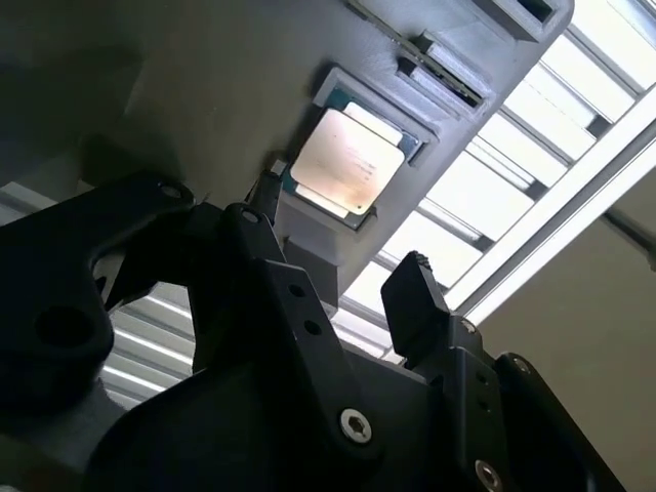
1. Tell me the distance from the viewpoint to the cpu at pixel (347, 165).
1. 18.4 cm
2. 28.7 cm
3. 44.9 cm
1.
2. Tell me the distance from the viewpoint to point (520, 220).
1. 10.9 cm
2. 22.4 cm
2.
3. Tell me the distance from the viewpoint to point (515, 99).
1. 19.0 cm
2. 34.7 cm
1.
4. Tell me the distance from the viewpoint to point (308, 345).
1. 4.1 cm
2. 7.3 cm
2.
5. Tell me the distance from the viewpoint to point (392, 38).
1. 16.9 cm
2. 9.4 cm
1.
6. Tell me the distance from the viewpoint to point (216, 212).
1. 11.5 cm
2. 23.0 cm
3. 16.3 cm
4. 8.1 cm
1.
